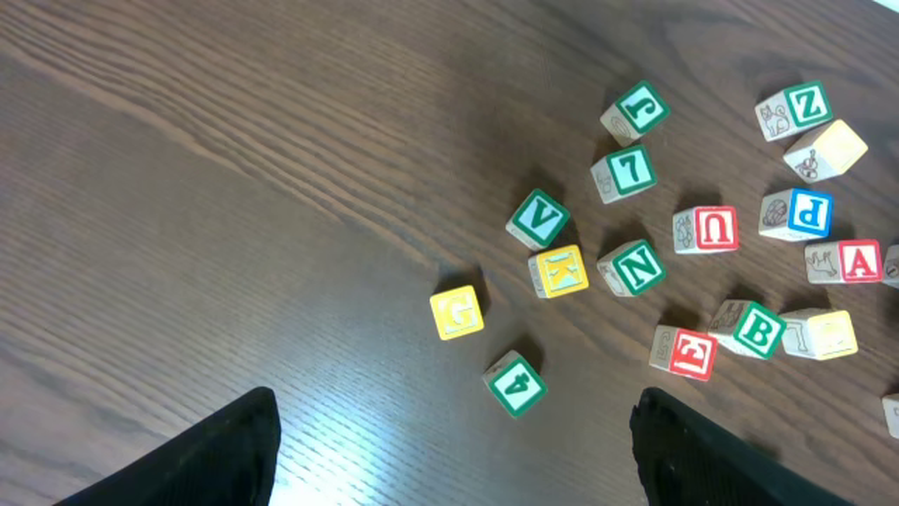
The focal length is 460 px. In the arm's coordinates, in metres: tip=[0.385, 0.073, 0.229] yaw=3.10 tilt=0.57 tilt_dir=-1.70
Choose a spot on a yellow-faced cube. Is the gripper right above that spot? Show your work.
Yellow-faced cube: pixel (454, 307)
Spot straight below the gripper: (431, 335)
Offset right in the image ≈ 0.014 m
Offset up in the image ≈ 0.022 m
Image right, in the arm's axes = (cos(yaw), sin(yaw)) = (cos(3.10), sin(3.10)) = (-0.999, 0.042)
Image up, in the arm's axes = (-sin(yaw), cos(yaw)) = (-0.042, -0.999)
Move = offset right × image right + offset up × image up = 0.014 × (-0.999, 0.042) + 0.022 × (-0.042, -0.999) = (-0.015, -0.021) m
Target = tip + move = (0.385, 0.073) + (-0.015, -0.021) = (0.370, 0.052) m
Length of the move = √((-0.015)² + (-0.021)²) = 0.026 m
Lined up (within 0.02 m)? 0.026 ≥ 0.02, so no
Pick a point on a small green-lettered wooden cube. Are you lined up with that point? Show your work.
Small green-lettered wooden cube: pixel (516, 385)
Spot straight below the gripper: (431, 335)
Offset right in the image ≈ 0.055 m
Offset up in the image ≈ -0.030 m
Image right, in the arm's axes = (cos(yaw), sin(yaw)) = (cos(3.10), sin(3.10)) = (-0.999, 0.042)
Image up, in the arm's axes = (-sin(yaw), cos(yaw)) = (-0.042, -0.999)
Move = offset right × image right + offset up × image up = 0.055 × (-0.999, 0.042) + (-0.030) × (-0.042, -0.999) = (-0.054, 0.032) m
Target = tip + move = (0.385, 0.073) + (-0.054, 0.032) = (0.331, 0.105) m
Length of the move = √((-0.054)² + 0.032²) = 0.063 m
Lined up (within 0.02 m)? 0.063 ≥ 0.02, so no
